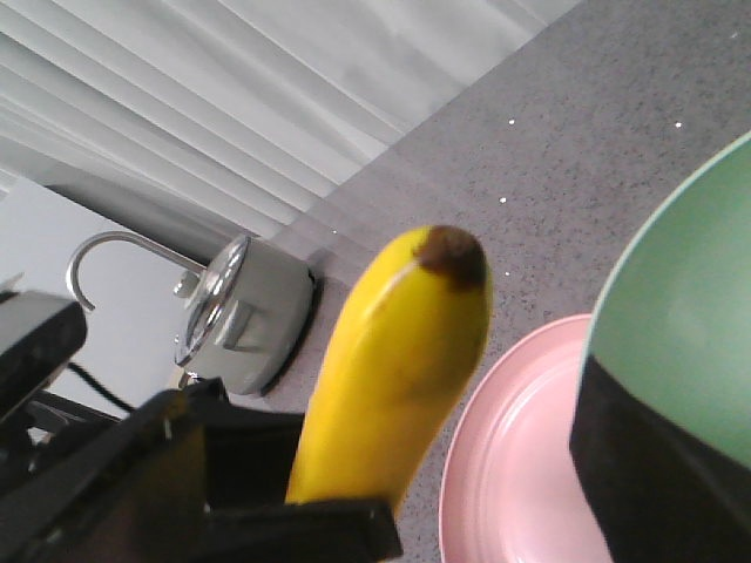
[INFO] sideways and up-down fingertip shift to the banana: Right: 0.5cm, then up: 1.9cm.
[INFO] the plate @ (514, 507) left-right relation to gripper: Right.
[INFO] the plate @ (514, 507) ahead of fingertips along the approach axis: 19.8cm.
[INFO] gripper line to the plate @ (514, 507), vertical (wrist cam): Down: 20.4cm.
